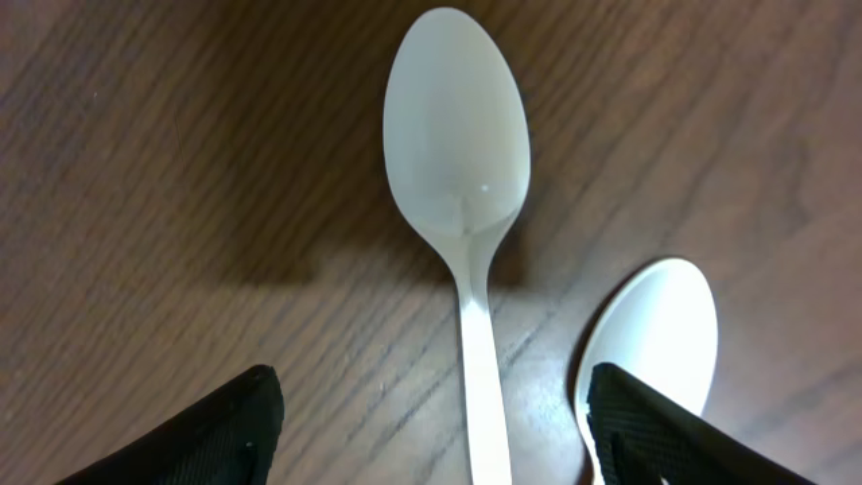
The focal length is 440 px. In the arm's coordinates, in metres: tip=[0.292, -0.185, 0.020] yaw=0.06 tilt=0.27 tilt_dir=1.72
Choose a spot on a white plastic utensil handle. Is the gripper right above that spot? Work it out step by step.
White plastic utensil handle: at (486, 416)
Going straight down, the gripper lands at: (429, 341)
Error right in the image ≈ 0.018 m
Error up in the image ≈ -0.024 m
Image right, in the arm's axes = (cos(yaw), sin(yaw)) = (cos(0.06), sin(0.06)) = (0.998, 0.060)
Image up, in the arm's axes = (-sin(yaw), cos(yaw)) = (-0.060, 0.998)
Move = error right × image right + error up × image up = 0.018 × (0.998, 0.060) + (-0.024) × (-0.060, 0.998) = (0.019, -0.023) m
Target = tip + move = (0.292, -0.185) + (0.019, -0.023) = (0.311, -0.208) m
Length of the move = √(0.019² + (-0.023)²) = 0.030 m
Lined up (within 0.02 m)? 0.030 ≥ 0.02, so no
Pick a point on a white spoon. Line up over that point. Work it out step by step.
White spoon: at (653, 337)
Going straight down, the gripper lands at: (429, 341)
Error right in the image ≈ 0.063 m
Error up in the image ≈ 0.003 m
Image right, in the arm's axes = (cos(yaw), sin(yaw)) = (cos(0.06), sin(0.06)) = (0.998, 0.060)
Image up, in the arm's axes = (-sin(yaw), cos(yaw)) = (-0.060, 0.998)
Move = error right × image right + error up × image up = 0.063 × (0.998, 0.060) + 0.003 × (-0.060, 0.998) = (0.063, 0.007) m
Target = tip + move = (0.292, -0.185) + (0.063, 0.007) = (0.355, -0.178) m
Length of the move = √(0.063² + 0.007²) = 0.063 m
Already lined up (within 0.02 m)? 0.063 ≥ 0.02, so no
